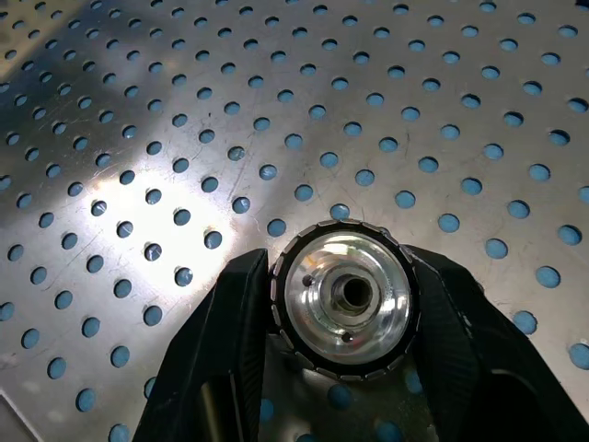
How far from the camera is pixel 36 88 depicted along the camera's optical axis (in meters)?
0.17

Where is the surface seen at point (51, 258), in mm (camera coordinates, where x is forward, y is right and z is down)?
(128, -84, 13)

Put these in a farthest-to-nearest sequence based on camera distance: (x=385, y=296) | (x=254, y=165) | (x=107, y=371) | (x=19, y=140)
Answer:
(x=19, y=140)
(x=254, y=165)
(x=107, y=371)
(x=385, y=296)

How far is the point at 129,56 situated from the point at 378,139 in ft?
0.41

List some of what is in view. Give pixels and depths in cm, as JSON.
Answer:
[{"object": "metal roller", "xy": [346, 303], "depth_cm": 8.9}]

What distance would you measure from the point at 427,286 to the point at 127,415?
0.302 ft

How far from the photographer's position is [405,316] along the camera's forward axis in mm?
90

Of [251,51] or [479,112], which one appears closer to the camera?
[479,112]

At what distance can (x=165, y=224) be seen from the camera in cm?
12.9

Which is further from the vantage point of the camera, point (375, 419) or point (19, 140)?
point (19, 140)

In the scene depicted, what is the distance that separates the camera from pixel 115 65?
0.548 feet

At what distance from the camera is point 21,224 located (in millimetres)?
135

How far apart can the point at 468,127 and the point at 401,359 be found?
85 millimetres

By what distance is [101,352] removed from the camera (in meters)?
0.11

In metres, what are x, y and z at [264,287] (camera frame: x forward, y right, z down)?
(0.098, -0.006, 0.018)

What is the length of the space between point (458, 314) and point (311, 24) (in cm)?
13.7

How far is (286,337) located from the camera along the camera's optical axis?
0.09 m

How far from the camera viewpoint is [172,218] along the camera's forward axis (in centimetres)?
13.0
